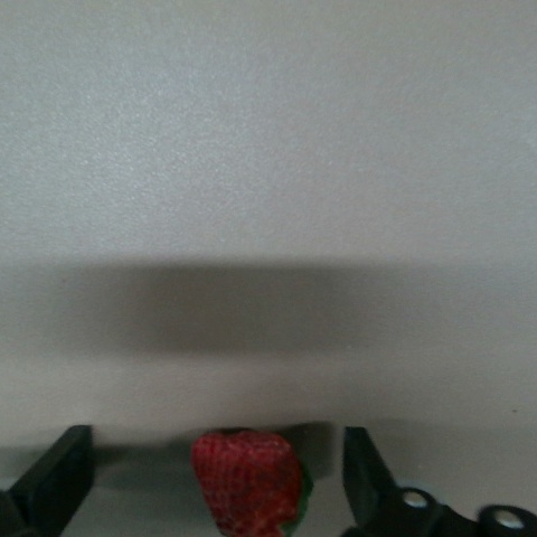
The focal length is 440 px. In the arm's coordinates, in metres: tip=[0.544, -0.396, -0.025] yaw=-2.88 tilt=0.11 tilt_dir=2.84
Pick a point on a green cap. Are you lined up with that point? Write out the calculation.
Green cap: at (303, 497)
Going straight down, the gripper lands at: (219, 437)
Gap right in the image ≈ 0.025 m
Gap up in the image ≈ -0.004 m
Image right, in the arm's axes = (cos(yaw), sin(yaw)) = (cos(-2.88), sin(-2.88)) = (-0.966, -0.259)
Image up, in the arm's axes = (-sin(yaw), cos(yaw)) = (0.259, -0.966)
Move = gap right · image right + gap up · image up = 0.025 · (-0.966, -0.259) + (-0.004) · (0.259, -0.966) = (-0.025, -0.003) m
Goal = tip + move = (0.544, -0.396) + (-0.025, -0.003) = (0.519, -0.399) m
Length of the move = √((-0.025)² + (-0.003)²) = 0.025 m
Lined up (within 0.02 m)? 0.025 ≥ 0.02, so no
